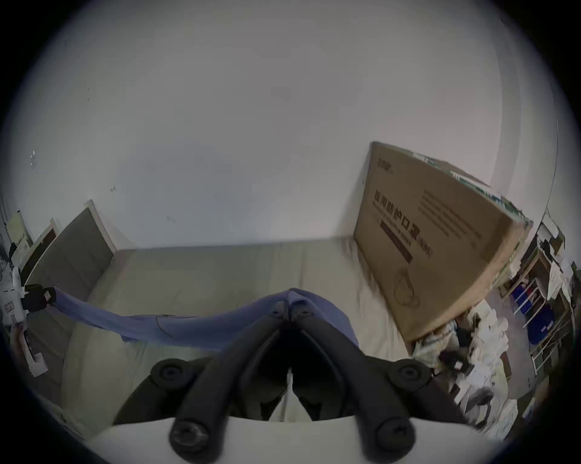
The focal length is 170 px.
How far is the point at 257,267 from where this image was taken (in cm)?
69.7

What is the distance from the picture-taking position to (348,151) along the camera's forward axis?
2.013 feet

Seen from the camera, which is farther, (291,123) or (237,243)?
(237,243)

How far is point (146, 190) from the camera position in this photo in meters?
0.593

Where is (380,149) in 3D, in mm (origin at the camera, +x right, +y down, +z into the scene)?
(353, -326, 565)

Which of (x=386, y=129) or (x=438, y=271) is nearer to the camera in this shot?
(x=438, y=271)

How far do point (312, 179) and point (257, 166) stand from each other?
226mm

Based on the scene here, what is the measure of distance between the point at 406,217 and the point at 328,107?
46.5cm

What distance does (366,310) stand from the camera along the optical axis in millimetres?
526

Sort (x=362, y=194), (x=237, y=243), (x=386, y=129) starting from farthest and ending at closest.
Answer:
1. (x=237, y=243)
2. (x=362, y=194)
3. (x=386, y=129)

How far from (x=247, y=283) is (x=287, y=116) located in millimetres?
635

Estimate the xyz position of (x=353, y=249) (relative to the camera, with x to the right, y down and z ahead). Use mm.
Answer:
(303, 85, 790)

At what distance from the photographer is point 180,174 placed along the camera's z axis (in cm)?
58.7

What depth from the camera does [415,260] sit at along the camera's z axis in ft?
1.387

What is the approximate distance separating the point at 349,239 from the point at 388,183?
14.97 inches

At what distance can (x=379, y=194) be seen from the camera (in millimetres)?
612

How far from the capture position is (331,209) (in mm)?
771

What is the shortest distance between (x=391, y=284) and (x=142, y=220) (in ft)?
3.835

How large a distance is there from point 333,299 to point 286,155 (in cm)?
55.9

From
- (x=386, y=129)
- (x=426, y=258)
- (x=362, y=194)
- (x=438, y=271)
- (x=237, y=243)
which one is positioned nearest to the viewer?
(x=438, y=271)

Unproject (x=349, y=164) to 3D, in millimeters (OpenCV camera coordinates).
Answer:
(242, -280, 649)

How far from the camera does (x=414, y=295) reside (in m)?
0.414

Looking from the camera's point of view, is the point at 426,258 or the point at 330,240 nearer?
the point at 426,258
